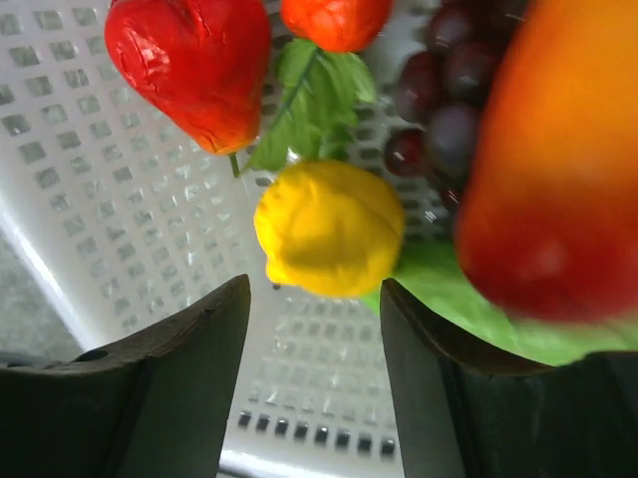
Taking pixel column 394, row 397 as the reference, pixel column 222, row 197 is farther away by 10 cm.
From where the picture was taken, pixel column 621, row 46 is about 7 cm away.
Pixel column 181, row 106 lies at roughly 15 cm from the camera.
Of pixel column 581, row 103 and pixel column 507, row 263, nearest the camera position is pixel column 581, row 103.
